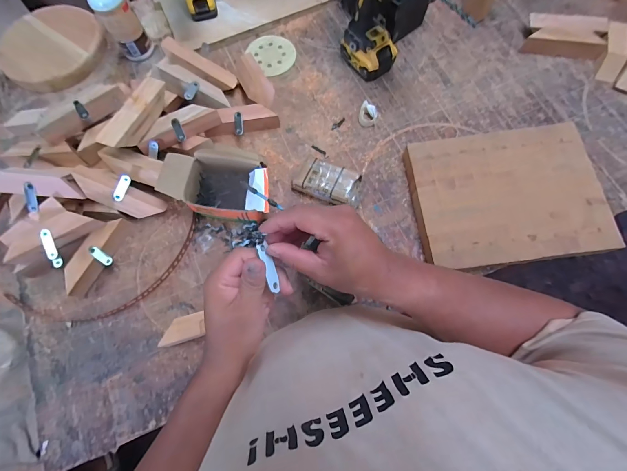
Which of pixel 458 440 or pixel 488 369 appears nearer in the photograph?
pixel 458 440

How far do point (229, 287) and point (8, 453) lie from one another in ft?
1.851

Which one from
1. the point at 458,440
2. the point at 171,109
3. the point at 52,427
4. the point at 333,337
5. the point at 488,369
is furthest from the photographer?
the point at 171,109

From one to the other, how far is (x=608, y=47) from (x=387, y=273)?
829 mm

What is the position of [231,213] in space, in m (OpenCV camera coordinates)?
(-0.155, -0.042, 0.585)

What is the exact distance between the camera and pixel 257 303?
296mm

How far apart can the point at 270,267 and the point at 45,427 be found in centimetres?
54.5

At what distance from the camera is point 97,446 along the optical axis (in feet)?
1.676

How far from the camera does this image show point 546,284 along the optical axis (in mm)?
1416

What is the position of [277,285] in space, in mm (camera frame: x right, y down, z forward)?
(-36, 50, 311)

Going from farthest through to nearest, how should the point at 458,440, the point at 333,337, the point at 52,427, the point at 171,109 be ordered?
the point at 171,109 → the point at 52,427 → the point at 333,337 → the point at 458,440

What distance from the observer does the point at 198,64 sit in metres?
0.670

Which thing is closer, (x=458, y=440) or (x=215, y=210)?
(x=458, y=440)

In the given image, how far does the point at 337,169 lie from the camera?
59.6 cm

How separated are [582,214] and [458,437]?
0.567m

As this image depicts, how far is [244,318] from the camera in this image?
28.6 centimetres

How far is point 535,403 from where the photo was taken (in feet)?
0.564

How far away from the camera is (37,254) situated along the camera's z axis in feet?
1.822

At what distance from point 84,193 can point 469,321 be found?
2.137 feet

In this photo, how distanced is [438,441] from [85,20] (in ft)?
3.447

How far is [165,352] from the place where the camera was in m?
0.553

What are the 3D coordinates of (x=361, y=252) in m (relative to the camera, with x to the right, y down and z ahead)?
(0.041, 0.014, 0.265)

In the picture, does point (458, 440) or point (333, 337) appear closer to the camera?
point (458, 440)
